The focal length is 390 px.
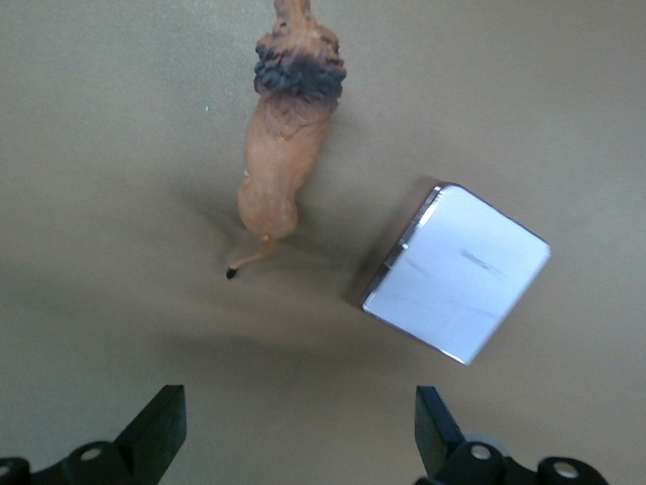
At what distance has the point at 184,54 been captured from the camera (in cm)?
18.6

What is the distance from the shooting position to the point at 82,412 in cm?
23.5

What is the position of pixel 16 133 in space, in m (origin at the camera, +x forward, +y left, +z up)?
(0.189, 0.150, 0.055)

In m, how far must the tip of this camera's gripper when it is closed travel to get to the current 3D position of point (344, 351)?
0.08

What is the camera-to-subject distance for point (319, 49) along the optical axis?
0.12m

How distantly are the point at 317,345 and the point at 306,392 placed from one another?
0.03 meters

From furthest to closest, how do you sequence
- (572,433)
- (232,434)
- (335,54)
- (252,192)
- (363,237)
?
(572,433) > (232,434) > (363,237) > (252,192) > (335,54)

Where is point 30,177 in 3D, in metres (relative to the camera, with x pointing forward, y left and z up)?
(0.195, 0.149, 0.035)

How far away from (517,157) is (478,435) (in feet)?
0.62

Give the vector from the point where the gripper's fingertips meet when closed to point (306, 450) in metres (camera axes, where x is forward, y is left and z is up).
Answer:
(0.096, 0.003, -0.073)

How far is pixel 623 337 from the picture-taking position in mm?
259

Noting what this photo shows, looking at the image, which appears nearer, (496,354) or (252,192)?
(252,192)

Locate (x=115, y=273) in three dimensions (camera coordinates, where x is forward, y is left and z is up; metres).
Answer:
(0.213, 0.115, -0.014)

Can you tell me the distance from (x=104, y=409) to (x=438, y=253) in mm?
220

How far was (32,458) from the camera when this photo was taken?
0.24m

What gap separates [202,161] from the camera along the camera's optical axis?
0.20m

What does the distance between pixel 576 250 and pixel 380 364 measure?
0.14 metres

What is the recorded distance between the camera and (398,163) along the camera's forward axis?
21.1 cm

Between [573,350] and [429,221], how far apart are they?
14.5 centimetres

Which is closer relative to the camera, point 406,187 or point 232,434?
point 406,187

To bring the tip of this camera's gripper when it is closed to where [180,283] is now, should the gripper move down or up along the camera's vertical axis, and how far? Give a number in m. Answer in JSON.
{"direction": "up", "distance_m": 0.042}

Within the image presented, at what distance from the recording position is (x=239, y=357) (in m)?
0.23

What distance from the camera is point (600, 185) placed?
226 mm

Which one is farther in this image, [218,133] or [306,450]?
[306,450]

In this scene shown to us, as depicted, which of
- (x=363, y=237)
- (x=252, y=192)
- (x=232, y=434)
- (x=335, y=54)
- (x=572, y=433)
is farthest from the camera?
(x=572, y=433)

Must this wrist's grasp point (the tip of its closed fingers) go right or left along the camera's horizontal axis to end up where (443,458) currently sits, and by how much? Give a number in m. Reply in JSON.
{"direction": "right", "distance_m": 0.045}

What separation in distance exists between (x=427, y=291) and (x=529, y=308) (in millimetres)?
76
